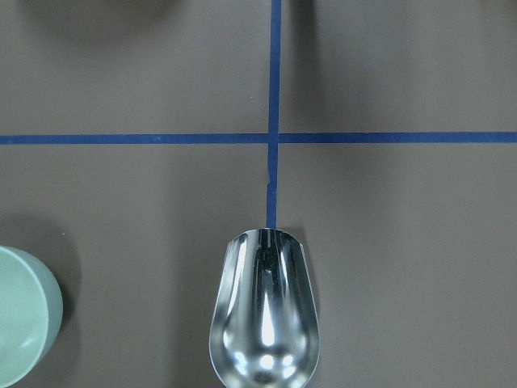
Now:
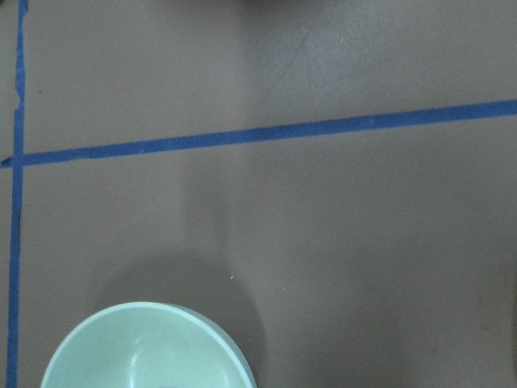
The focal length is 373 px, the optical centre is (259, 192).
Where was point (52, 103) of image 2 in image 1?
out of view
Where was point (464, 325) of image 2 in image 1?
[197, 272]
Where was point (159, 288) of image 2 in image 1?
[16, 238]
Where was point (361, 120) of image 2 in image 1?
[152, 137]
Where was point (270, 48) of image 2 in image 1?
[100, 80]
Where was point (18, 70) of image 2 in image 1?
out of view
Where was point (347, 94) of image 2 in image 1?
[146, 119]
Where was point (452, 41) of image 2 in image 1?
[213, 91]
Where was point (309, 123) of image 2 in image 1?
[120, 136]
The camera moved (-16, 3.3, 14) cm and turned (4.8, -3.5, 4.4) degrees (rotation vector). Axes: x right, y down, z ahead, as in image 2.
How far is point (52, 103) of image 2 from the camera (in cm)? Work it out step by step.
In image 1: out of view, so can't triangulate
Estimated depth ≈ 30.7 cm
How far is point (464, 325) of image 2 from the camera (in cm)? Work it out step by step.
In image 1: (197, 272)
Lens distortion: small
Corrected for the turn = (197, 272) rotated by (-4.8, 3.5, -4.4) degrees = (227, 308)
Shift in x = 227 − 464 = -237 px
Pixels from centre = 227 − 259 = -32 px
Depth = (focal length × move right − pixels from centre × move ahead) / shift = (373 × (-16) − (-32) × 14) / (-237) = (-5968 − (-448)) / (-237) = -5520 / (-237) = 23.3 cm
